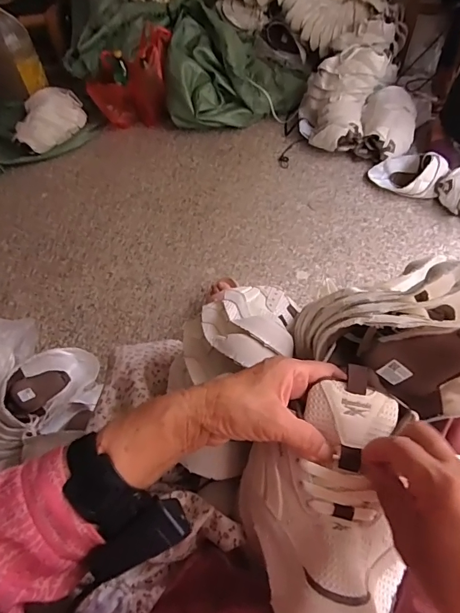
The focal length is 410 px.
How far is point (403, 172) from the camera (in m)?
1.215
